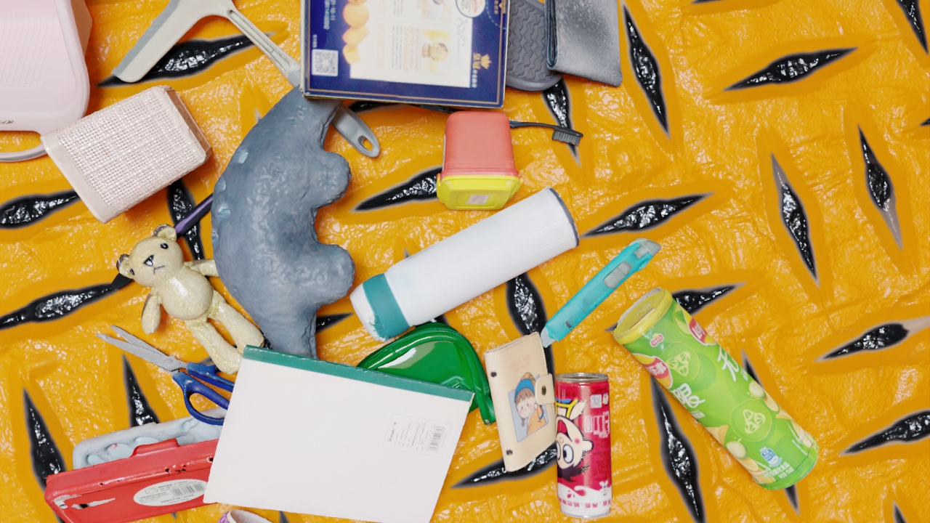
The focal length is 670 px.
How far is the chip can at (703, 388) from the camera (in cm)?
65.5
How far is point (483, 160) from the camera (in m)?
0.608
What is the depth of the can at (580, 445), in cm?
65.6
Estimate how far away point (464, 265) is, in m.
0.616
